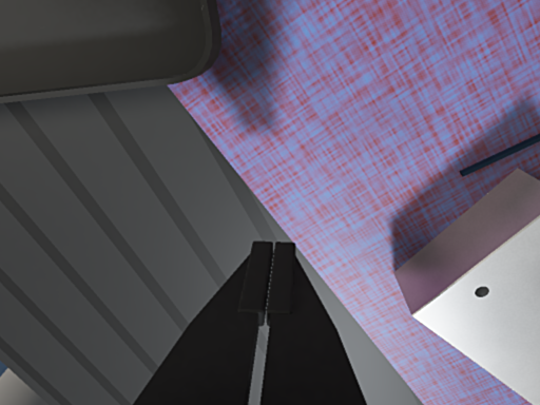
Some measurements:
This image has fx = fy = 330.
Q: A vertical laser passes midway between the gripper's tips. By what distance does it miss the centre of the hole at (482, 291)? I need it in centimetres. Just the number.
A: 8.8
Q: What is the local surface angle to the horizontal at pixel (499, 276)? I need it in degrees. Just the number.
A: 0
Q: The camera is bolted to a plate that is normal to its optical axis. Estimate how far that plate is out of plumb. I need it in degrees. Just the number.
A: 63
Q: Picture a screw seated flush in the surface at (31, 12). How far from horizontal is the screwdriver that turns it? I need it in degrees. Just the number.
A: 90
